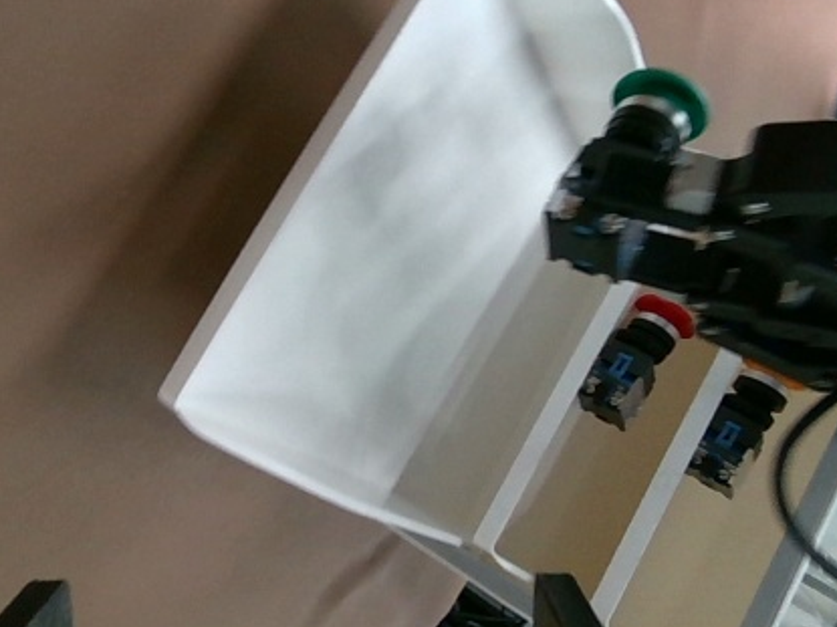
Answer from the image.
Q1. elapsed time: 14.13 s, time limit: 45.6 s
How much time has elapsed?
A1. 14.13 s

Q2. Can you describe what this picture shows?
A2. A black gripper or similar device reaches in over white open bins on a brown surface, with green, red and orange-topped push-button switches nearby.

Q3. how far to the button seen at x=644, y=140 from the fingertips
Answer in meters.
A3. 0.236 m

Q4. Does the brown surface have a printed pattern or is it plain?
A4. The brown surface is plain, with only shadows and faint creases on it.

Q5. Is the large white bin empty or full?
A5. The large white bin is empty.

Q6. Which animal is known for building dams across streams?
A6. Beavers are known for building dams across streams.

